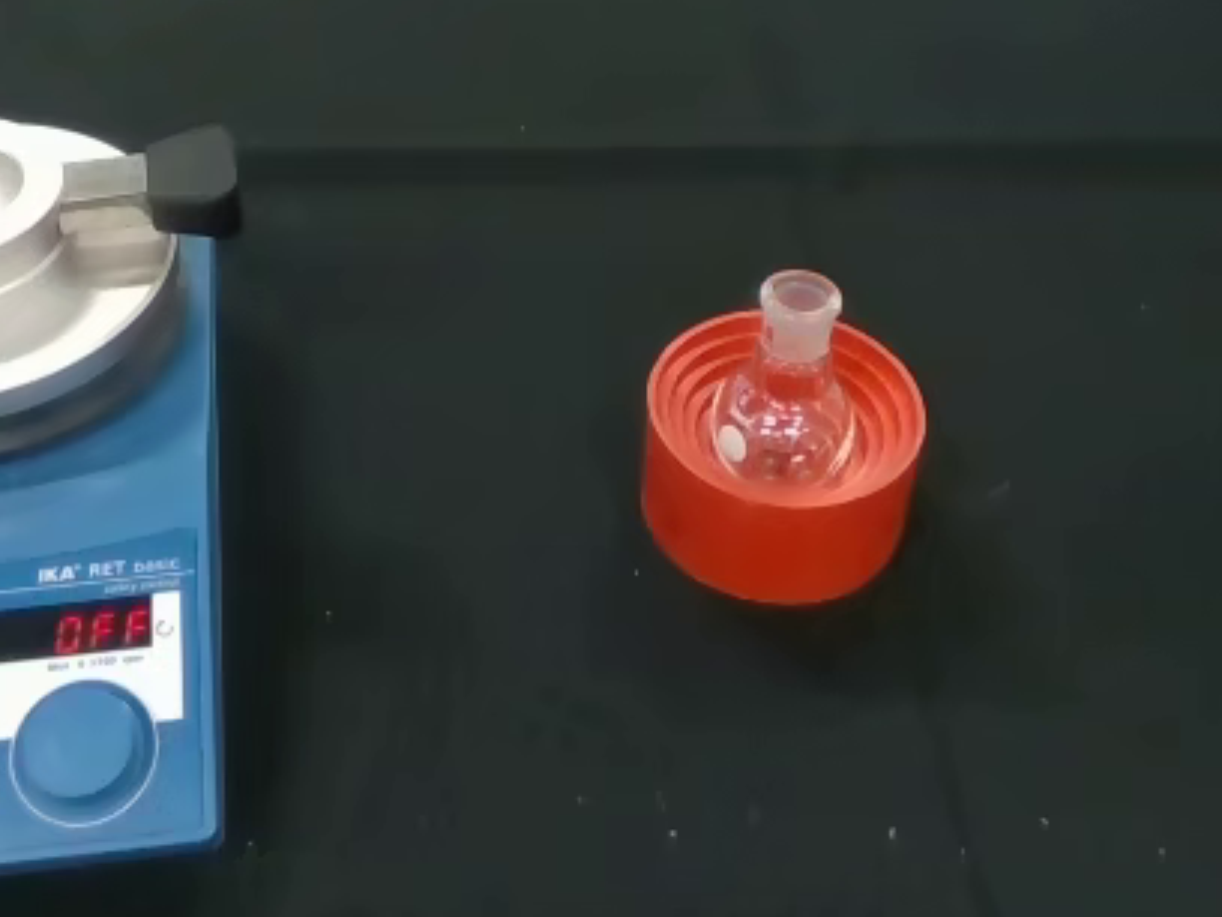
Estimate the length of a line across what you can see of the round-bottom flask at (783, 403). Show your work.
Physical size ≈ 7.1 cm
Endpoints: (783, 271), (783, 480)
Size in pixels = 480 - 271 = 209 px
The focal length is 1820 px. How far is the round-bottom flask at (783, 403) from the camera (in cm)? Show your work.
Distance = focal length * physical size / size in pixels = 1820 * 7.1 / 209 = 61.8 cm
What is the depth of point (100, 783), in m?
0.523
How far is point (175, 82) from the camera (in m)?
0.847
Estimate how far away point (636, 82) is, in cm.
85.0
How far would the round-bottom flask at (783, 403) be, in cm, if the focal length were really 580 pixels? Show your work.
Distance = focal length * physical size / size in pixels = 580 * 7.1 / 209 = 19.7 cm
